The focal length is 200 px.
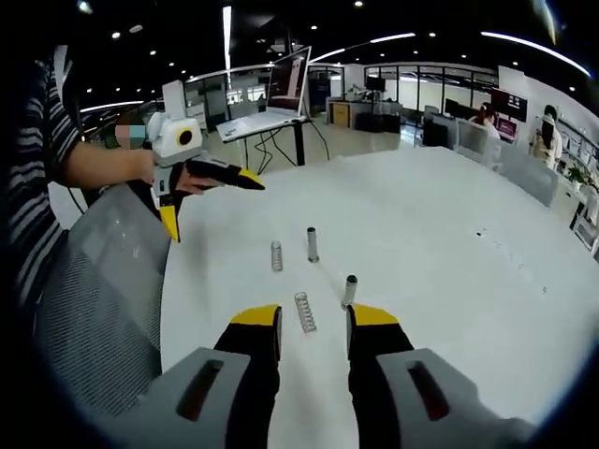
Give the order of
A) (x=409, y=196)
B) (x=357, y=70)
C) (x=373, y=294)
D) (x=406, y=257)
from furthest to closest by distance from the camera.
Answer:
(x=357, y=70)
(x=409, y=196)
(x=406, y=257)
(x=373, y=294)

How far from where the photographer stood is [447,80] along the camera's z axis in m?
3.142

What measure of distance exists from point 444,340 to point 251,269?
28.6cm

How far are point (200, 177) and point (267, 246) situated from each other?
0.532 ft

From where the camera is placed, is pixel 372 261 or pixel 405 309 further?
pixel 372 261

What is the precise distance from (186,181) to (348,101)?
16.843 ft

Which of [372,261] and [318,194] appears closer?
[372,261]

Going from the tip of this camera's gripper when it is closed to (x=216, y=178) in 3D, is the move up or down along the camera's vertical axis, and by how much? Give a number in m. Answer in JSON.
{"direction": "up", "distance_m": 0.130}

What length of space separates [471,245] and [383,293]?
8.67 inches

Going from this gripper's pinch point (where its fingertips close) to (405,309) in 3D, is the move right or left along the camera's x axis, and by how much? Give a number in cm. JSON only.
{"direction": "right", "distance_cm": 12.1}

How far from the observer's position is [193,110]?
421.4 centimetres

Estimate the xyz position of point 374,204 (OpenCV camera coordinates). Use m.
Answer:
(0.146, -0.038, 0.409)

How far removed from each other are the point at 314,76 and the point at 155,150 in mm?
5991

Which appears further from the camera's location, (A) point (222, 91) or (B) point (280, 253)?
(A) point (222, 91)

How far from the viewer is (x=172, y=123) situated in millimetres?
200

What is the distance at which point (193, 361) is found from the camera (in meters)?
0.050

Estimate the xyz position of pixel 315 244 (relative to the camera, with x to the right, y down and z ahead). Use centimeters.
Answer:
(1.2, 3.1, 27.2)

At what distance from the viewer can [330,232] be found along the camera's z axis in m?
0.345

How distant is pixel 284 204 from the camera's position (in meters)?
0.431

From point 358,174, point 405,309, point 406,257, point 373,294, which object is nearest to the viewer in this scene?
point 405,309

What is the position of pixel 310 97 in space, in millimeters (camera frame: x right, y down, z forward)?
(95, -3548, 4885)

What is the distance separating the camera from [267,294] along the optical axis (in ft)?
0.817

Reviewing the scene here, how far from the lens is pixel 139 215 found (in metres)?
0.298

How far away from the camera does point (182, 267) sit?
290mm

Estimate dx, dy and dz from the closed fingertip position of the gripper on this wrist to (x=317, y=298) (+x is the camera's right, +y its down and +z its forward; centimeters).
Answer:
(1.0, 3.7, 11.4)

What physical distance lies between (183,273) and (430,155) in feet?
3.067

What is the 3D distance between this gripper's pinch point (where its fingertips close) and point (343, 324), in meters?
0.108
